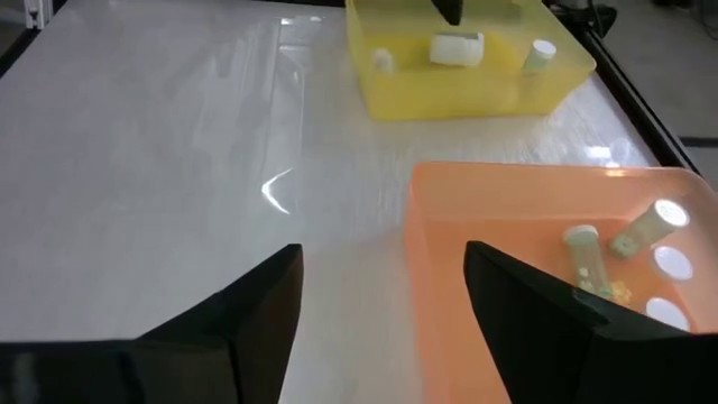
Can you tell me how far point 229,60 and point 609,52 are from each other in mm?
523

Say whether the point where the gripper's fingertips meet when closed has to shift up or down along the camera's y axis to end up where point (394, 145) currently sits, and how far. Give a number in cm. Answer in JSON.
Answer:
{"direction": "up", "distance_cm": 7.7}

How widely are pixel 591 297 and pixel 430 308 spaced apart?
0.691 feet

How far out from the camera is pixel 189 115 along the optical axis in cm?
38.3

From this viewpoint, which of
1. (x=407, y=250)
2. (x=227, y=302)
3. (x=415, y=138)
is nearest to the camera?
(x=227, y=302)

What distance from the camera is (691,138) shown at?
1.788 metres

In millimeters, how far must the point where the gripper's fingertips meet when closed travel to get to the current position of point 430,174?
190

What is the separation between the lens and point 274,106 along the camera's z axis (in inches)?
15.95

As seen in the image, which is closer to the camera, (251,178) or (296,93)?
(251,178)

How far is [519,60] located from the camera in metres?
0.495

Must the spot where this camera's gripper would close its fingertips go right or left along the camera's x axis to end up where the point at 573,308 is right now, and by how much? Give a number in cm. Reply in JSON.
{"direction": "right", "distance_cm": 2.9}

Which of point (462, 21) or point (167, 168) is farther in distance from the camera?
point (462, 21)

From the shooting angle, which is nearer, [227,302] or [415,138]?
[227,302]

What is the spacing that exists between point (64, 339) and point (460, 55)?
18.96 inches

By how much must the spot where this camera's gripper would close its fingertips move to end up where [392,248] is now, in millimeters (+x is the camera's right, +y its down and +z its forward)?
(19, 23, 205)

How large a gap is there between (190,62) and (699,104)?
8.509 ft

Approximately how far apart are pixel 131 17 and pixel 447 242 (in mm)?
490

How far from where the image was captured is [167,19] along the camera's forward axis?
0.479m

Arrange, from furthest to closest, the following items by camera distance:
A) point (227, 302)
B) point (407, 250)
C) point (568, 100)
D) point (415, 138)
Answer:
point (568, 100) → point (415, 138) → point (407, 250) → point (227, 302)

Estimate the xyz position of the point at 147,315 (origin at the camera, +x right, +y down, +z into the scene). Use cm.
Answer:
(-15.0, 8.3, 25.9)

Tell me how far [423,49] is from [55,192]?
0.441 m

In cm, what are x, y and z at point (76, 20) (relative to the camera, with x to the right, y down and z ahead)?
(-35.6, -22.7, 45.9)

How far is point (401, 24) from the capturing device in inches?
20.09

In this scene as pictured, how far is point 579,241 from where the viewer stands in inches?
12.56

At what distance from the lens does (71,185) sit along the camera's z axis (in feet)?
1.041

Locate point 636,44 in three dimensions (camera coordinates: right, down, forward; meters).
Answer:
(1.789, -0.999, 2.321)

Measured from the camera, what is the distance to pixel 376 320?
0.274 m
